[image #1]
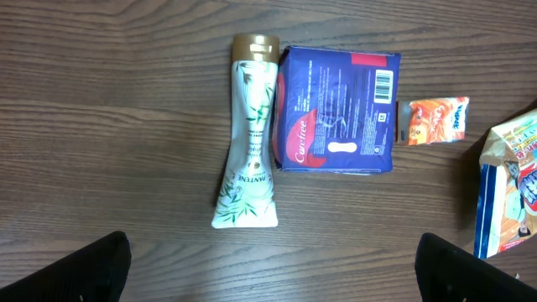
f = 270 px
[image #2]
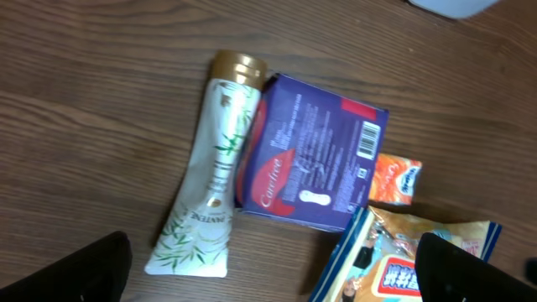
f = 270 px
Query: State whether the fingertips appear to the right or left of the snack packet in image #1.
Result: left
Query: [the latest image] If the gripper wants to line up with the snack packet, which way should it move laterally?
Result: right
